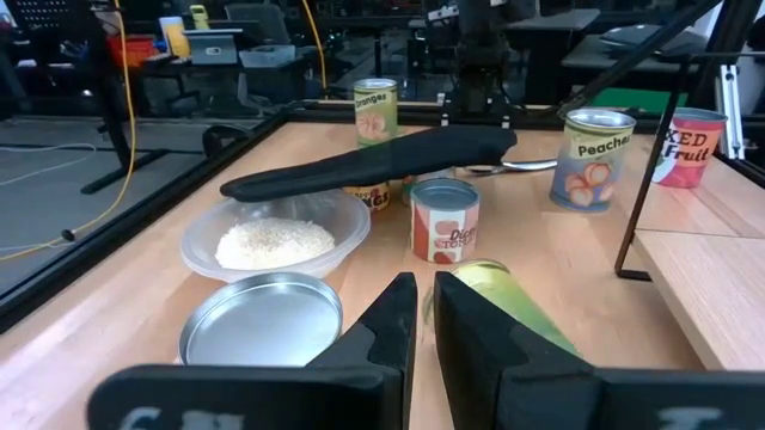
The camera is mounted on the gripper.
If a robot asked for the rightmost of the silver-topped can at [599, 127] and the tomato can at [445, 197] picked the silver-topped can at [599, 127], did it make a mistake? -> No.
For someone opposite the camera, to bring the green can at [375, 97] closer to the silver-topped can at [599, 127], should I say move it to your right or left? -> Left.
